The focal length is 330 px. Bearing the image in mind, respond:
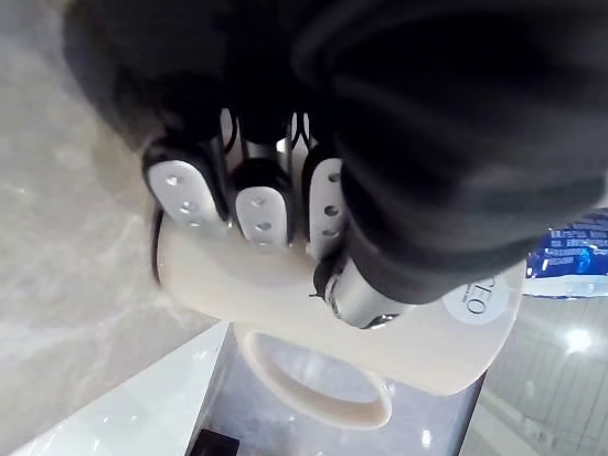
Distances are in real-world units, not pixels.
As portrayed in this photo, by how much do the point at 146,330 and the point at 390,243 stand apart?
0.15 meters

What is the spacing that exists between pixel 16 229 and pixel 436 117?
112mm

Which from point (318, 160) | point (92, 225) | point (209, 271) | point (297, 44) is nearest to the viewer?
point (297, 44)

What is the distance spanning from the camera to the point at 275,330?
0.491 feet

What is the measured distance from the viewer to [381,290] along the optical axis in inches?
3.43

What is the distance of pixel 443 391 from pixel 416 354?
0.064ft

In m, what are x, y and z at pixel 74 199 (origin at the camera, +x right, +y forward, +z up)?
(-0.072, 0.108, 0.009)

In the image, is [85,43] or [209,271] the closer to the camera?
[85,43]

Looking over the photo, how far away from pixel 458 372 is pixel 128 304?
0.483ft

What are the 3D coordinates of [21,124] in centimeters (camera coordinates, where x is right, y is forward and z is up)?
(-7.0, 8.7, 2.6)

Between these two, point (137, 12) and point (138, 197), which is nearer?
point (137, 12)

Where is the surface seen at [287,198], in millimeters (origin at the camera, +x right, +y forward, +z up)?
(-5, 97, 8)

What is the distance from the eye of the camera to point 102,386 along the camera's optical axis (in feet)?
0.57

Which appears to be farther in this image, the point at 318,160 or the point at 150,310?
the point at 150,310

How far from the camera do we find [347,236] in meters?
0.10

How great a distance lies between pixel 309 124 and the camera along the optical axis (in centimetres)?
8.8

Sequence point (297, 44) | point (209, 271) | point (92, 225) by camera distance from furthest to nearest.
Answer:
point (209, 271) > point (92, 225) > point (297, 44)

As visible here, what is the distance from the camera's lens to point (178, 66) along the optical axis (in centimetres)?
7.7

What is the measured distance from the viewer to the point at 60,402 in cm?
15.0

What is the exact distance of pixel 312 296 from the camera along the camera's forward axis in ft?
0.46

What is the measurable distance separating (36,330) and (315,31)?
0.433 feet

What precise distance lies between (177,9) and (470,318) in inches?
5.12

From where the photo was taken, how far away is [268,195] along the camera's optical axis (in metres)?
0.09
